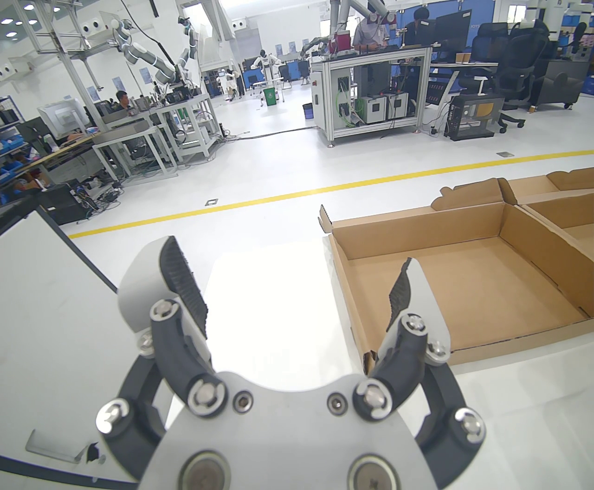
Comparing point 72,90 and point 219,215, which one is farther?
point 72,90

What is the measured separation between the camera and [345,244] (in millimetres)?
403

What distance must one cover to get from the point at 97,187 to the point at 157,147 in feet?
3.48

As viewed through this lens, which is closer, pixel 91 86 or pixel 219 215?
pixel 219 215

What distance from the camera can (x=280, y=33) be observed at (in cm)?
488.1

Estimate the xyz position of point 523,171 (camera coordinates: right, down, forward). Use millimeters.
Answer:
(2024, -659, 1767)

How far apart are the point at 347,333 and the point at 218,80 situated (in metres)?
7.66

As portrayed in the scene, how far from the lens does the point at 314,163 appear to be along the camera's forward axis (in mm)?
2558

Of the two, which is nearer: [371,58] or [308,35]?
[371,58]

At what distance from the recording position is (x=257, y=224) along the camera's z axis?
1823mm

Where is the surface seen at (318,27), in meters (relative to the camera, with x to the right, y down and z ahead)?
(0.639, -4.916, 4.654)

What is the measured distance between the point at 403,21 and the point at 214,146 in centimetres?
335.0

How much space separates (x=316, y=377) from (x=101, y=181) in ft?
14.07

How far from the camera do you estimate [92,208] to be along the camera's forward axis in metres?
2.54

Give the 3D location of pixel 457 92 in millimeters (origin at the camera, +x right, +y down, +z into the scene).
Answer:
(2079, -1920, 2565)

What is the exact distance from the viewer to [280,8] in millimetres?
4565

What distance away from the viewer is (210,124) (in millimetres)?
3659

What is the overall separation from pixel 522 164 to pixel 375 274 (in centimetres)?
259.4

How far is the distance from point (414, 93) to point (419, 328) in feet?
12.19

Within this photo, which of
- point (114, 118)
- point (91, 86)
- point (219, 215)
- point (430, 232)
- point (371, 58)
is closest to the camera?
point (430, 232)

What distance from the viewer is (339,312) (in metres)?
0.34

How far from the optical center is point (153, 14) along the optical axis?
3.43 m

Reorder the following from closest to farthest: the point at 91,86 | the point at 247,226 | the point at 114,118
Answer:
the point at 247,226 < the point at 114,118 < the point at 91,86
